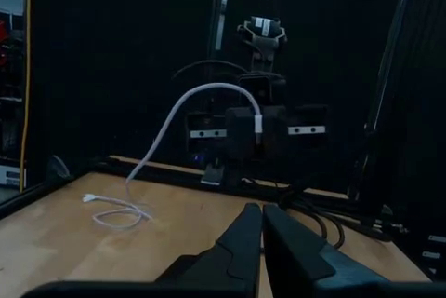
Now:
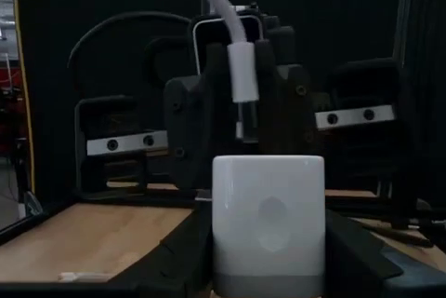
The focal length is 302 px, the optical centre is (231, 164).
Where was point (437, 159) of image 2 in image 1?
[402, 175]
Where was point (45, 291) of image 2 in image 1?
on the gripper
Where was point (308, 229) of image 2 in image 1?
moved
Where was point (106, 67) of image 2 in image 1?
[116, 45]
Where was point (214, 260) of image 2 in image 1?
on the gripper
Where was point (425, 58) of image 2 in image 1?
[406, 92]
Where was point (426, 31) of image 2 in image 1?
[410, 71]
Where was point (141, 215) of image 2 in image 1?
[154, 190]
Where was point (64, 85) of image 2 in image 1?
[70, 55]
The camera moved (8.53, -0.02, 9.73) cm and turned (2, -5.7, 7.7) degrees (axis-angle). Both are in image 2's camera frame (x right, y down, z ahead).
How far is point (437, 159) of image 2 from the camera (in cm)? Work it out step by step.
Match in image 1: (402, 175)
Lens distortion: small
Corrected for the turn = (402, 175) rotated by (-2, 5.7, -7.7) degrees = (445, 160)
Parallax in x = 445 - 437 = 8 px, too small to triangulate
Estimated depth ≈ 58.5 cm
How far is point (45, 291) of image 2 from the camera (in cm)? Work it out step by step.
Match in image 1: it moves with the camera, so can't triangulate
Estimated depth ≈ 3.4 cm
